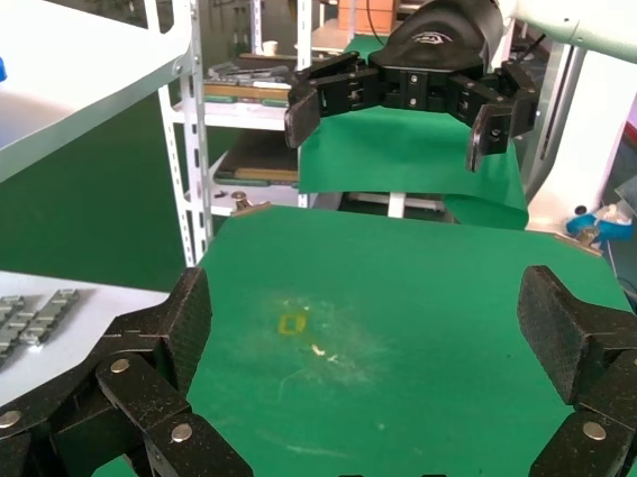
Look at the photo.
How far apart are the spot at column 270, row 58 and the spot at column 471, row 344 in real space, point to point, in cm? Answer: 171.3
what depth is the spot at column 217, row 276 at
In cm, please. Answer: 66.7
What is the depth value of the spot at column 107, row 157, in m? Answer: 3.059
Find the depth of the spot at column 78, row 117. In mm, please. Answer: 407
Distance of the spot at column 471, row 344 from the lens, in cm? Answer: 57.9
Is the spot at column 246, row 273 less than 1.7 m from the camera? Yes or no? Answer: yes
